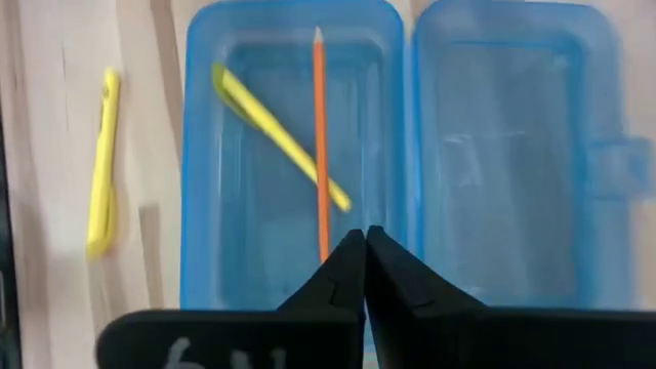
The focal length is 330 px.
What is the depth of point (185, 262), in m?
0.224
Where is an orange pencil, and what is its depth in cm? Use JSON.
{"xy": [319, 144], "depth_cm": 24.0}
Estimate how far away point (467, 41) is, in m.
0.244
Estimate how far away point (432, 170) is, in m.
0.238
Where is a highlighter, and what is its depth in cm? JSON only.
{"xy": [99, 163], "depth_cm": 24.4}
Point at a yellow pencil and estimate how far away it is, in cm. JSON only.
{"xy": [277, 133], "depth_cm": 23.5}
